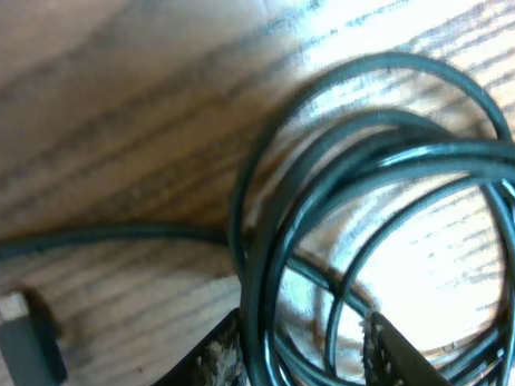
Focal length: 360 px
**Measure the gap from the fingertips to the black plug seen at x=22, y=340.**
7.6 centimeters

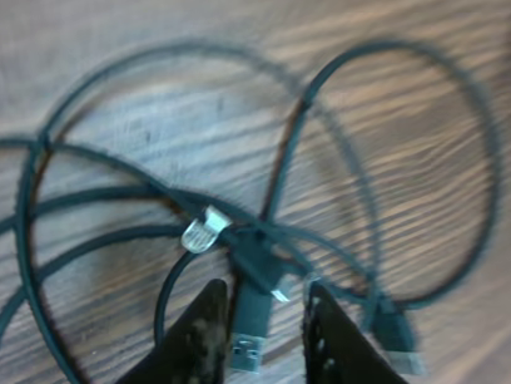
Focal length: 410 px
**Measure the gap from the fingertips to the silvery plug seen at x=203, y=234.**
5.1 centimeters

